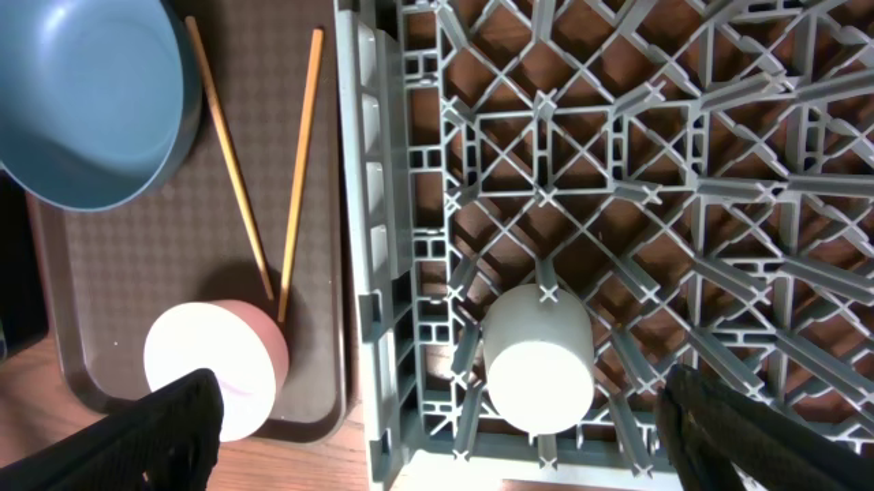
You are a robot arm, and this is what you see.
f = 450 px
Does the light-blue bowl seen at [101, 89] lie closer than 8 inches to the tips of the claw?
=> no
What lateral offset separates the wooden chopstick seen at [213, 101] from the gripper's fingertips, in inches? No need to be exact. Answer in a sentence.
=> Lining my fingers up with the wooden chopstick seen at [213, 101] takes a sideways move of 7 inches left.
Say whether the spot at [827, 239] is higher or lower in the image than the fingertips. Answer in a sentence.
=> The spot at [827, 239] is higher in the image.
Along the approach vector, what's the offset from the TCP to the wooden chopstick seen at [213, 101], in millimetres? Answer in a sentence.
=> In the pointing direction, the distance still to close between the jaws and the wooden chopstick seen at [213, 101] is 305 millimetres.
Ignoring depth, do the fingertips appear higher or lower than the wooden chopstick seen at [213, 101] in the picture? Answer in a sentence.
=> The fingertips are lower in the picture.
